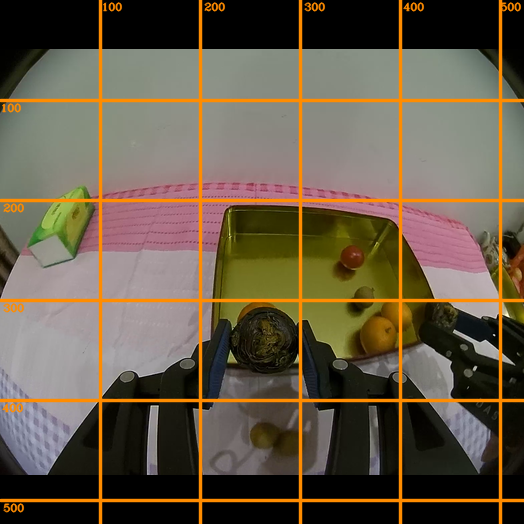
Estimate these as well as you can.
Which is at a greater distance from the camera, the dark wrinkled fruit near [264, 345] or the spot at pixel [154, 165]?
the spot at pixel [154, 165]
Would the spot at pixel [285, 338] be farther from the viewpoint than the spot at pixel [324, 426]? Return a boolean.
false
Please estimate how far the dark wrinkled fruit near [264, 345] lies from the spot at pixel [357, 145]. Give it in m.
0.345m
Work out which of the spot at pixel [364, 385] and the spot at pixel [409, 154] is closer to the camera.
the spot at pixel [364, 385]
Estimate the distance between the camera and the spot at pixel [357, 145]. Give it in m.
0.284m
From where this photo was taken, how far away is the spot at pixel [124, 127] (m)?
0.238m
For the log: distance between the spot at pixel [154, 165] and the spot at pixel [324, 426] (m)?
0.442m
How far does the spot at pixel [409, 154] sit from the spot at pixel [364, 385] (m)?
0.410m
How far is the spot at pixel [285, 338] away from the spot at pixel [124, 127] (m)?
0.393m
